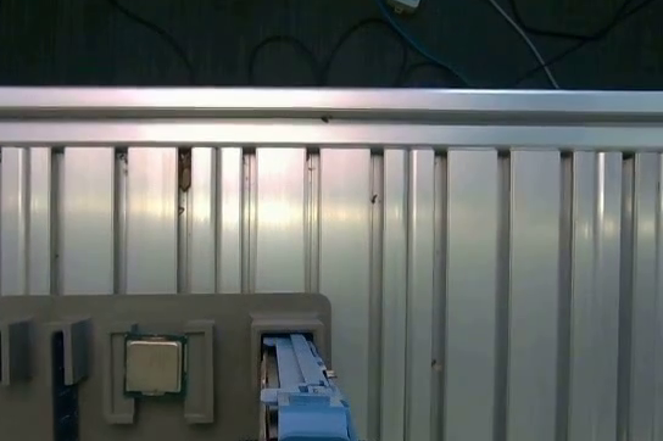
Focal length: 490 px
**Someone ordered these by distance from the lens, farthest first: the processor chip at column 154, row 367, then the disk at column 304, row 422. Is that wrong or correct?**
correct

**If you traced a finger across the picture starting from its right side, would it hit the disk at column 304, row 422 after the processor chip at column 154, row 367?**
no

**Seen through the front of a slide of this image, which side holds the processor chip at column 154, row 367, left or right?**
left

